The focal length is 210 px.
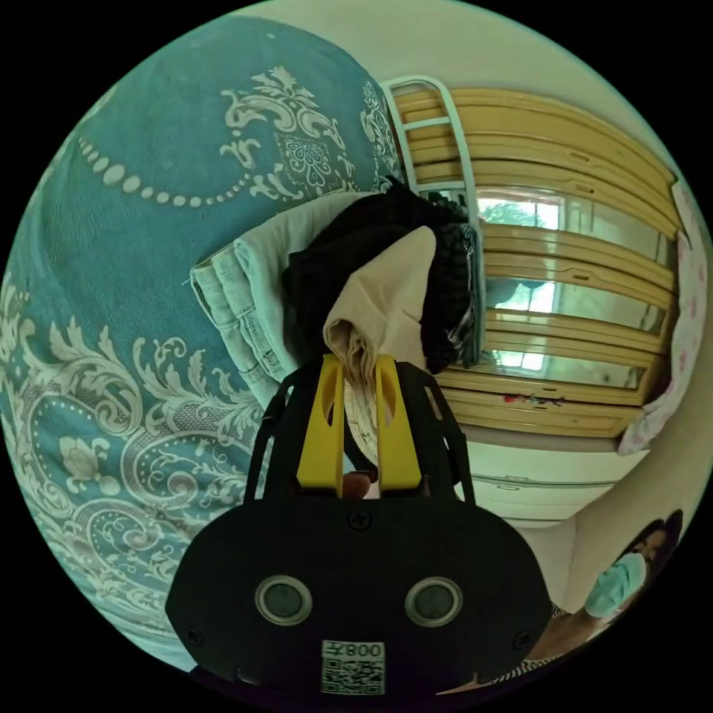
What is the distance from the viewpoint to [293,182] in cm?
20.2

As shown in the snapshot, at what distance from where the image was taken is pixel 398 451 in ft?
0.235

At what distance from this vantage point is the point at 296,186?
20.9 centimetres

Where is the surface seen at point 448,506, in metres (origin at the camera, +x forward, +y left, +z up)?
(0.049, -0.025, -0.041)

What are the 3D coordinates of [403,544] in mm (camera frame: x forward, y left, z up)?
(41, -11, -47)

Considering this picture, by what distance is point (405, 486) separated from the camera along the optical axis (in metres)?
0.062

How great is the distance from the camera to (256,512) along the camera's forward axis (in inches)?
1.83

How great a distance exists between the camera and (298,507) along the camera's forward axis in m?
0.049

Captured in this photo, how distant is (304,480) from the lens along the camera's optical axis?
62 mm

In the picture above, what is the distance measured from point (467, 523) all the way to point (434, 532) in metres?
0.011

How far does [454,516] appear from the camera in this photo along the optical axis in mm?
46

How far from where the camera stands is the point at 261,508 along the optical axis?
0.157ft

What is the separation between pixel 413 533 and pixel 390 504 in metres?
0.011

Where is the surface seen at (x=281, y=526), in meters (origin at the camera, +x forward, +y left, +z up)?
(0.044, 0.022, -0.045)
